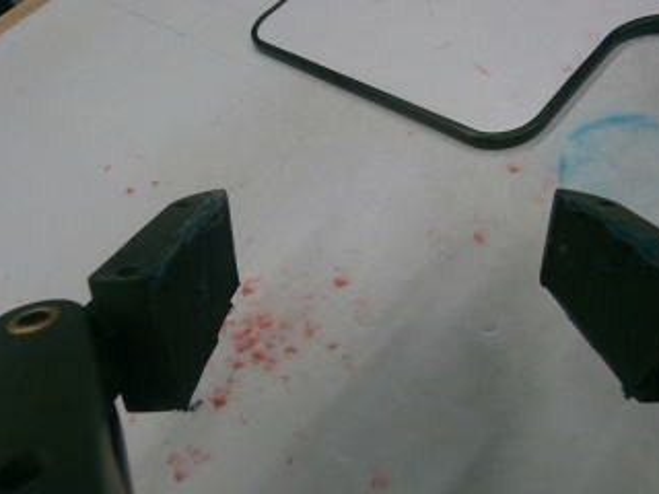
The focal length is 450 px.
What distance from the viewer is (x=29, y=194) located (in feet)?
0.72

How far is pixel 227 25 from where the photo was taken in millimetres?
248

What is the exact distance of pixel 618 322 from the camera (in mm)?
82

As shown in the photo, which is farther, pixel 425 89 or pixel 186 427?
pixel 425 89

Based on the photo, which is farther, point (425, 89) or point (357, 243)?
point (425, 89)

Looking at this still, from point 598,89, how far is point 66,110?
0.26m

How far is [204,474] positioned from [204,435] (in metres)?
0.01

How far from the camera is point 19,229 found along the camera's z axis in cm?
20.8

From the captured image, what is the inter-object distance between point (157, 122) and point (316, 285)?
129 millimetres

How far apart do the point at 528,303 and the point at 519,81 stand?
87mm

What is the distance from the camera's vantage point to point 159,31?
0.874ft

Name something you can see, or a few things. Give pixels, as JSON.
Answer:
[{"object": "blue smudged ring", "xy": [641, 171]}]

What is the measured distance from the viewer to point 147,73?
24.7 cm

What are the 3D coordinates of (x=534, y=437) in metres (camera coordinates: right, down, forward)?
(0.050, 0.047, 0.105)

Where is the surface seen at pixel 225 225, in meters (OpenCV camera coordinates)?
(-0.024, -0.005, 0.107)

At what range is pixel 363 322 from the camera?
13.4 centimetres

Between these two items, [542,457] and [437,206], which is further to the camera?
[437,206]

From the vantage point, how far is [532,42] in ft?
0.55
